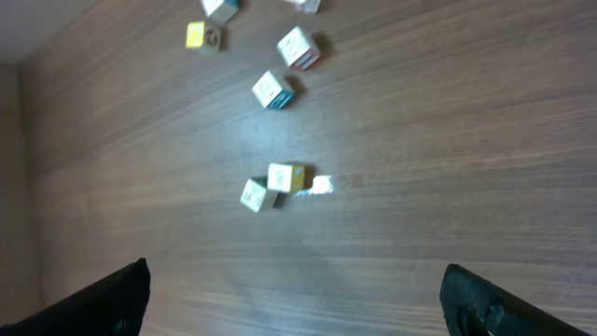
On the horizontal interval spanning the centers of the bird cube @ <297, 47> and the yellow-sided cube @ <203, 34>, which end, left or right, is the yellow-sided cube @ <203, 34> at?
left
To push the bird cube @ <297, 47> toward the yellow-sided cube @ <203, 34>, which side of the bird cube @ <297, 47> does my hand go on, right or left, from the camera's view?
right
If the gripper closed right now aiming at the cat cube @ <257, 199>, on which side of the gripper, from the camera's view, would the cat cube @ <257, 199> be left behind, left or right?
left
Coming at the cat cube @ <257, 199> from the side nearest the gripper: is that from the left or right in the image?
right
